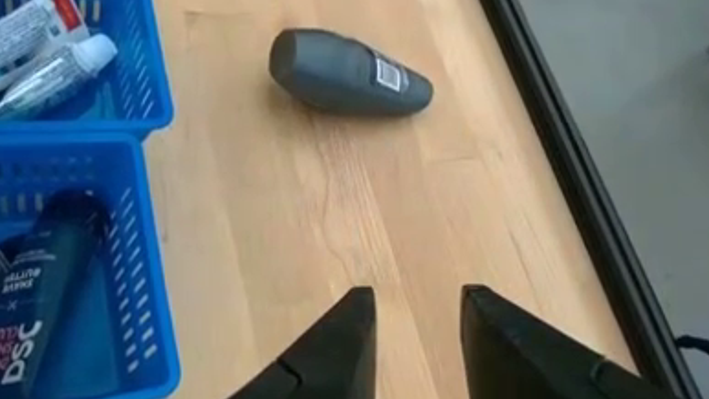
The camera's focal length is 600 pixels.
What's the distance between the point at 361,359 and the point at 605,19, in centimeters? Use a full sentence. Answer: The segment joining the point at 361,359 and the point at 605,19 has a length of 253.5 centimeters.
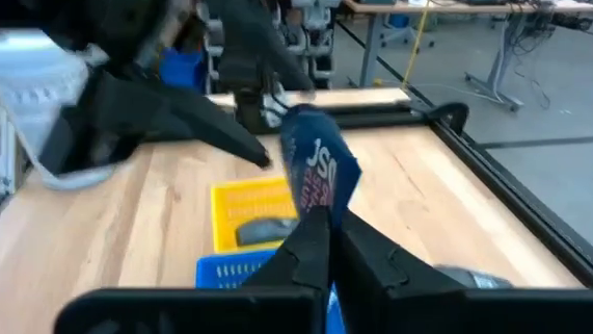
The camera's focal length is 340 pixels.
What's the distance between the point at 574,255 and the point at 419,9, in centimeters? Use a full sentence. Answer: The segment joining the point at 574,255 and the point at 419,9 has a length of 194.1 centimeters.
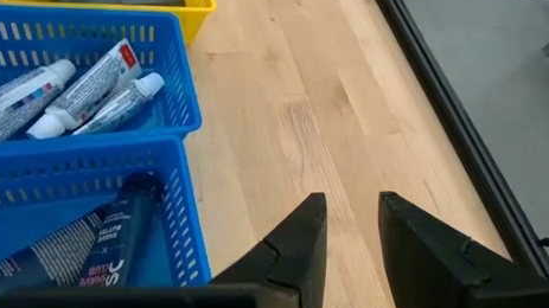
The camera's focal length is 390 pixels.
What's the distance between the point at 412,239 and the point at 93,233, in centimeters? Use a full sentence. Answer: The segment joining the point at 412,239 and the point at 93,233 has a length of 24.3 centimeters.
